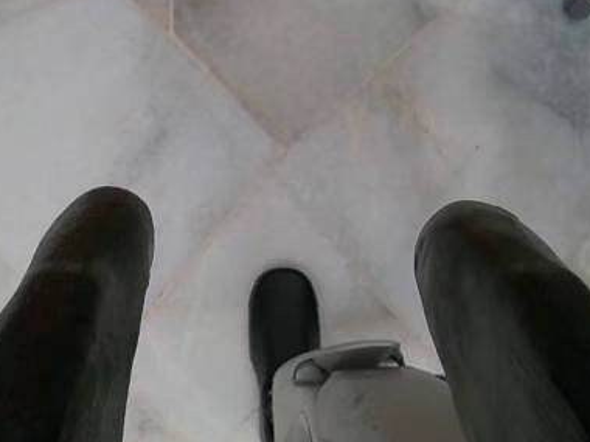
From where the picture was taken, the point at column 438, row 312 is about four inches away.
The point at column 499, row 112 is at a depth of twenty-six inches.
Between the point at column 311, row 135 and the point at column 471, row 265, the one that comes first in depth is the point at column 471, row 265.
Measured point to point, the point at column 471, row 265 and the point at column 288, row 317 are twenty-one inches apart.
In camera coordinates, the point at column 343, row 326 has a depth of twenty-six inches.
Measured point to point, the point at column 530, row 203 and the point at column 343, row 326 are nine inches apart.
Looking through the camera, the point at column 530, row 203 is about twenty-seven inches away.
